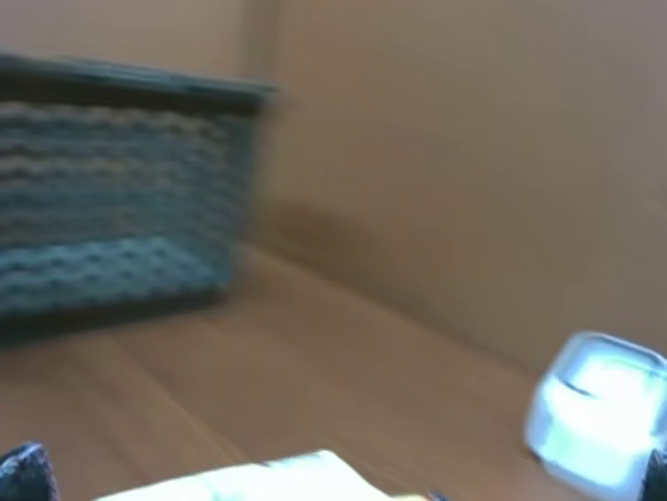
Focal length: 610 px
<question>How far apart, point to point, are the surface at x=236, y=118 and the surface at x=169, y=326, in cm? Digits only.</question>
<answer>24.6</answer>
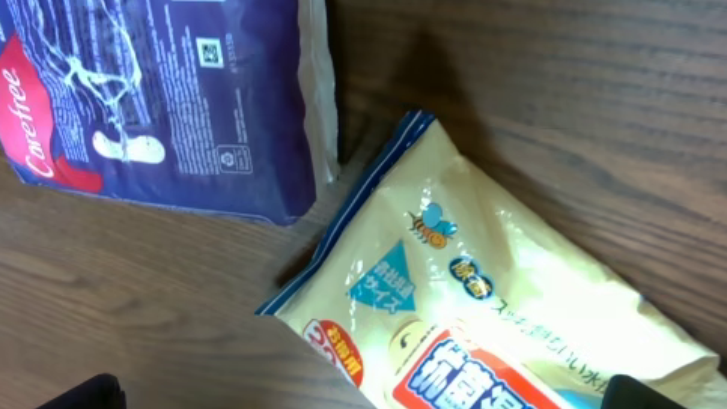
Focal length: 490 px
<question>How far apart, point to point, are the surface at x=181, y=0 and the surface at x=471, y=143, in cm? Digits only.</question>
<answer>11.5</answer>
